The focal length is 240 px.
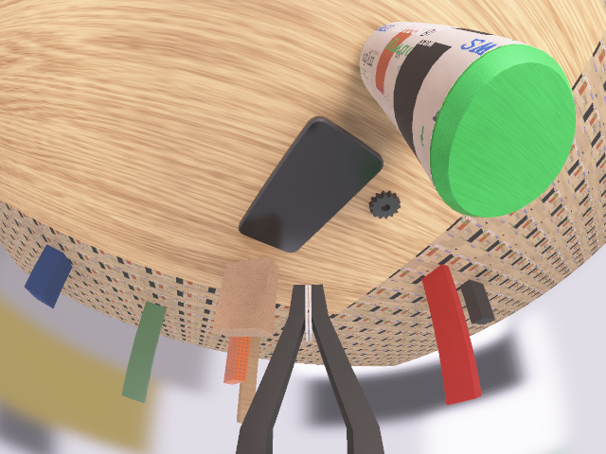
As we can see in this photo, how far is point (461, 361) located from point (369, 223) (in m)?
1.556

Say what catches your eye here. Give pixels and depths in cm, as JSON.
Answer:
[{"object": "box", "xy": [247, 299], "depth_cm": 26.5}, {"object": "gear", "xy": [385, 209], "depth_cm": 22.9}, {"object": "phone", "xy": [310, 185], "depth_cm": 20.7}, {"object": "can", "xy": [473, 112], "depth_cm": 4.5}]

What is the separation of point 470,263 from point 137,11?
2.160 m

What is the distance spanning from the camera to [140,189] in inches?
8.62

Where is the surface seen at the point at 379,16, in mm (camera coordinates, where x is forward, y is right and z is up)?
(109, 49, 136)

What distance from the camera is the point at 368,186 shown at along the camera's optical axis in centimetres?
21.6

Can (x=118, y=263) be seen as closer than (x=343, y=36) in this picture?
No

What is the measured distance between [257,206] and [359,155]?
0.105 meters

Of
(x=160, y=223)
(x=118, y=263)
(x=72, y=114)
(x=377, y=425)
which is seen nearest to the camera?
(x=377, y=425)

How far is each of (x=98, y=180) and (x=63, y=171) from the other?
65 millimetres

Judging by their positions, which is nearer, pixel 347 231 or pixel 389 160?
pixel 389 160

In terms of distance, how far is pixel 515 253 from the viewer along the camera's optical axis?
1538mm

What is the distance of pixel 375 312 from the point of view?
2.249 meters

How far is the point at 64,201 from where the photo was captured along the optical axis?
228mm

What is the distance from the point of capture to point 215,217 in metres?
0.249

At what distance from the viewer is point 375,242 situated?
276 millimetres

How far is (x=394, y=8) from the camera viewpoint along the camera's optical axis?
0.102 m

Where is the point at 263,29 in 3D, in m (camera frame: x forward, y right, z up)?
(0.119, -0.026, 0.128)
